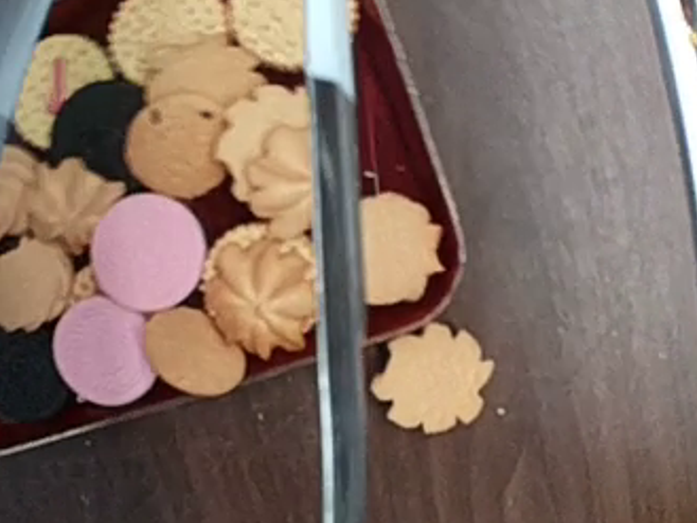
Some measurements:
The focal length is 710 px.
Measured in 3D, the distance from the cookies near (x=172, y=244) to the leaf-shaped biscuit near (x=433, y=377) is 111 mm.
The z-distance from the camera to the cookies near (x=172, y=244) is 263 mm.
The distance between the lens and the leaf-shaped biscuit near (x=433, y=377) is 268 mm.
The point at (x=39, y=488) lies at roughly 297 mm from the camera.
